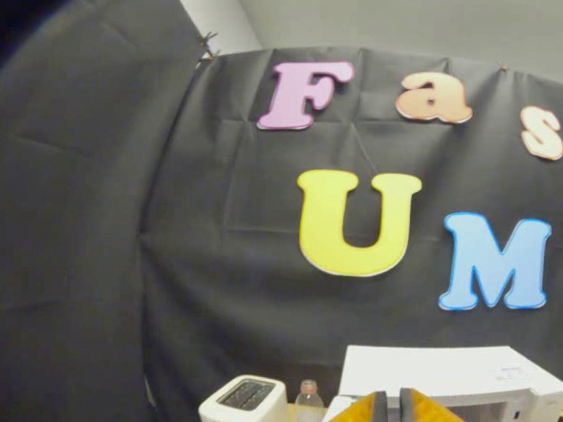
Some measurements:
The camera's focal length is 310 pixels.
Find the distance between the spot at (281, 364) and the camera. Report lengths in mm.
approx. 769 mm
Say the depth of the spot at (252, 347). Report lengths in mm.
approx. 796 mm
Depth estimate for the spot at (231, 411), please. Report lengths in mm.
approx. 473 mm
